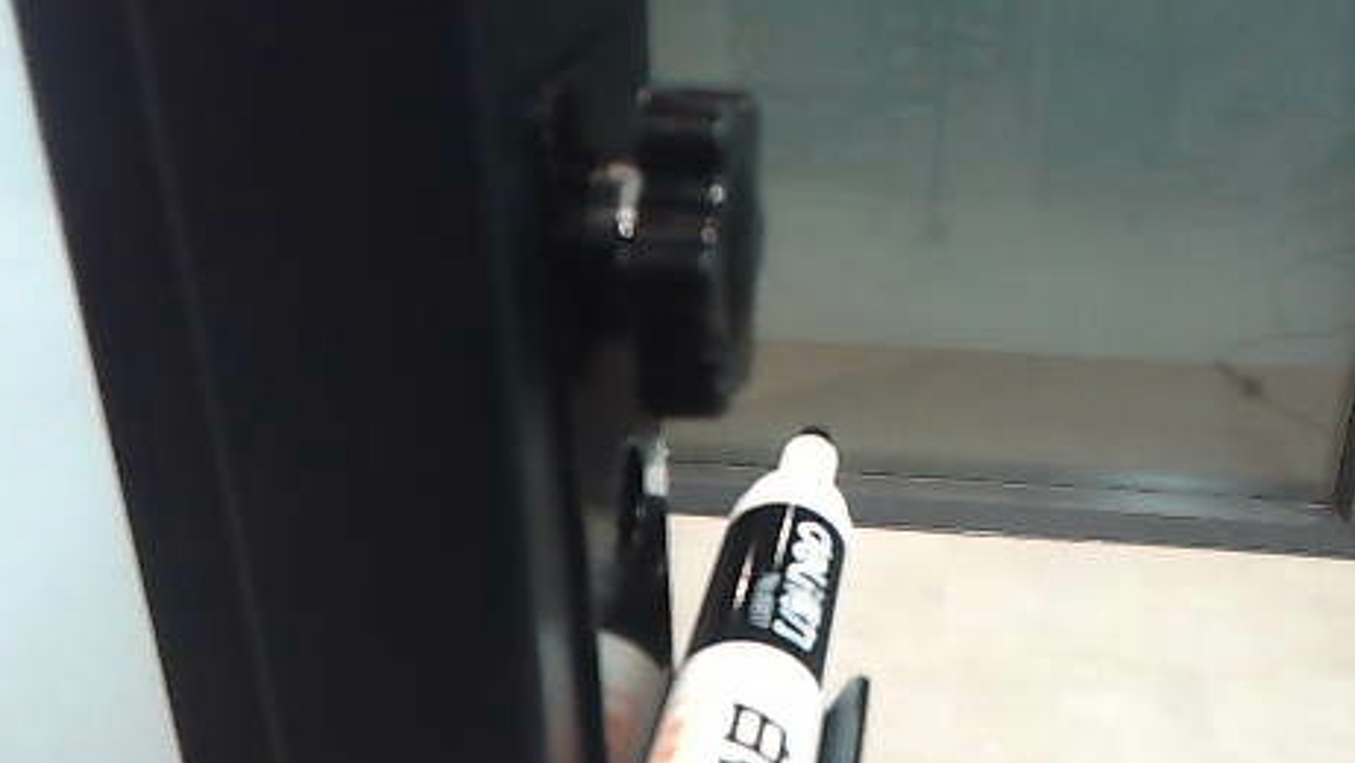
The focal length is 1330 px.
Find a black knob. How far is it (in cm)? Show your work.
Location: (673, 209)
Edge pixels: (671, 89), (671, 415)
Apparent span = 415 - 89 = 326 px
Physical span ~ 2.0 cm
Distance from the camera = focal length * physical span / apparent span = 1330 * 2.0 / 326 = 8.2 cm
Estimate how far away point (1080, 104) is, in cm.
139.8
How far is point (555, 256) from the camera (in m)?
0.08
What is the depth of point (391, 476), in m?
0.08
